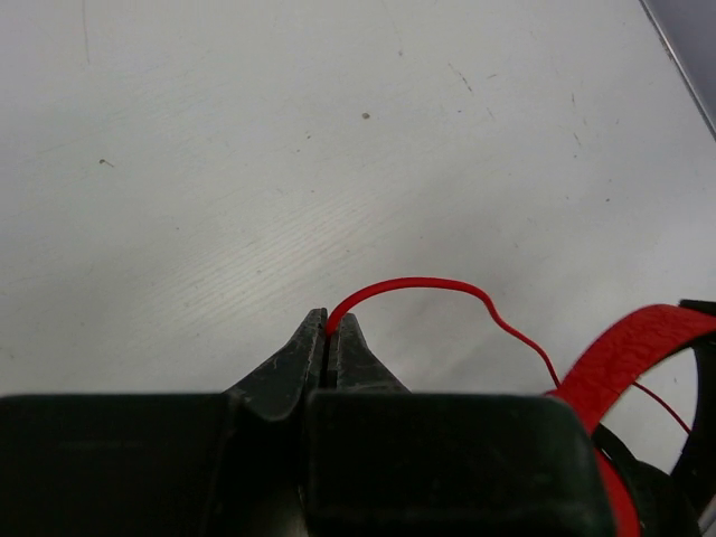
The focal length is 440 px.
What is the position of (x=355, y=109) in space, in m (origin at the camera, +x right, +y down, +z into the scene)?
(0.005, -0.140, 0.375)

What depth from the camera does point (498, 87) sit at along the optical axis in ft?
1.39

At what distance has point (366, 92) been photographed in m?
0.38

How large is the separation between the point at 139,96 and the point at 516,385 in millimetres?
387

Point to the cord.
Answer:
(414, 282)

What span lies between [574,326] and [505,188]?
147 millimetres

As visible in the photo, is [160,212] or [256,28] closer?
[160,212]

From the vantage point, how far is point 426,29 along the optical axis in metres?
0.41

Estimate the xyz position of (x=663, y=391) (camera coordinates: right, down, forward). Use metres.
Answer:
(0.318, 0.120, 0.439)

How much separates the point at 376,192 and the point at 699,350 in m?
0.25

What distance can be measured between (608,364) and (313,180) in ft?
0.79

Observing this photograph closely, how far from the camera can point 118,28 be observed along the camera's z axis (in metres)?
0.32

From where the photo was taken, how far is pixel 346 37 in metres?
0.38

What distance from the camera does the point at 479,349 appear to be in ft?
1.25

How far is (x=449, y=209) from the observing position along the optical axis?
0.39 metres

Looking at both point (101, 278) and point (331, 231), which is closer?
point (101, 278)

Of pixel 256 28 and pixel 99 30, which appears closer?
pixel 99 30

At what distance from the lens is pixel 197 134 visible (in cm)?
33.2
